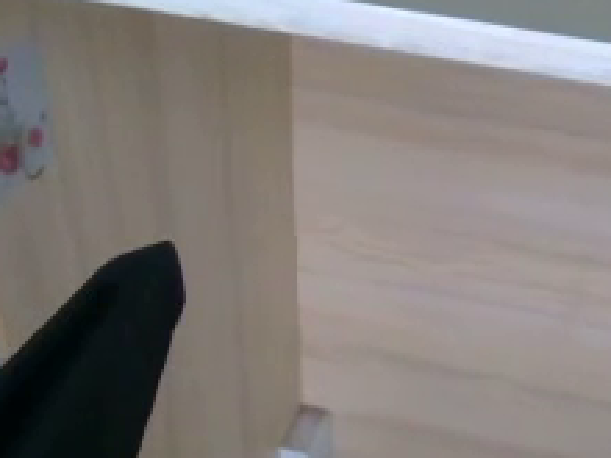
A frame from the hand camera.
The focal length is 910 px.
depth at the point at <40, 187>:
608 mm
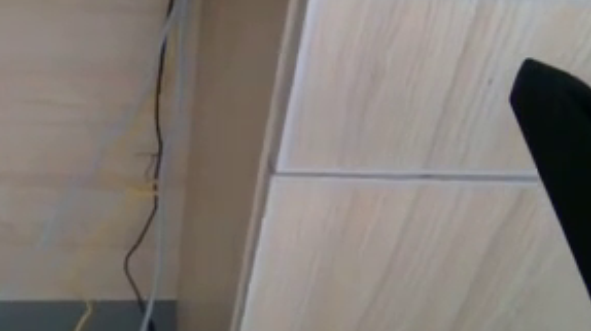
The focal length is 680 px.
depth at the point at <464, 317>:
531 mm
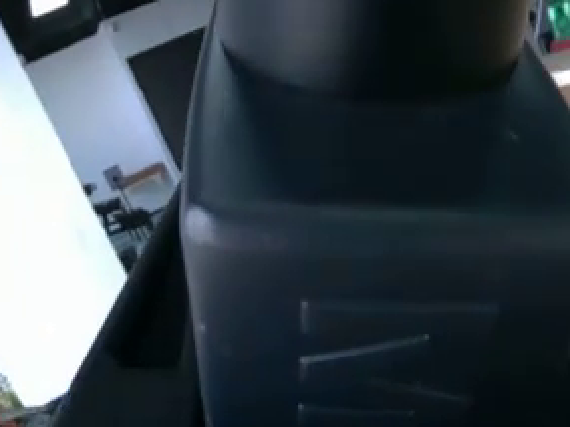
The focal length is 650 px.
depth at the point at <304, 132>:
60 mm
